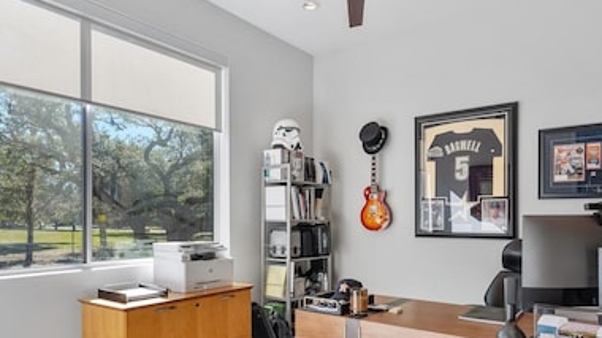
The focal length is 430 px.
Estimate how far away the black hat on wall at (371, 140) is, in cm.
417.6
